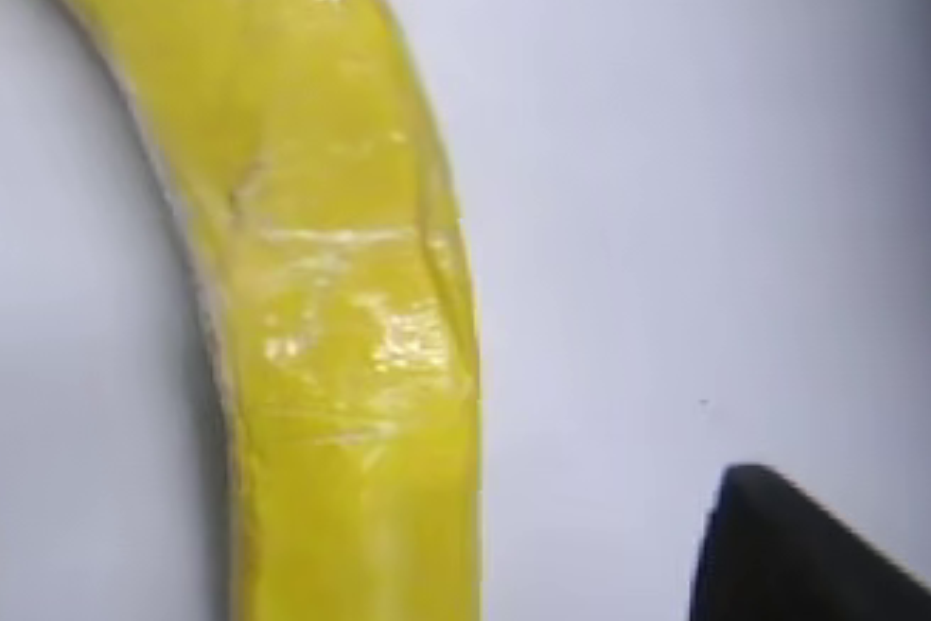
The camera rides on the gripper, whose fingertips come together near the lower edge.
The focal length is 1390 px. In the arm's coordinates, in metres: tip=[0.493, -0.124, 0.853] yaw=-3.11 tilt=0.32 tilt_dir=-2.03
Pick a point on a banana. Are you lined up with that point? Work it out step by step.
Banana: pixel (299, 270)
Where the gripper would land: (291, 487)
Offset right in the picture ≈ 0.002 m
Offset up in the picture ≈ 0.024 m
Picture right, in the arm's axes = (cos(yaw), sin(yaw)) = (cos(-3.11), sin(-3.11)) = (-1.000, -0.032)
Picture up, in the arm's axes = (-sin(yaw), cos(yaw)) = (0.032, -1.000)
Move = offset right × picture right + offset up × picture up = 0.002 × (-1.000, -0.032) + 0.024 × (0.032, -1.000) = (-0.001, -0.024) m
Target = tip + move = (0.493, -0.124) + (-0.001, -0.024) = (0.492, -0.148) m
Distance to move = √((-0.001)² + (-0.024)²) = 0.024 m
Lined up (within 0.02 m)? 0.024 ≥ 0.02, so no
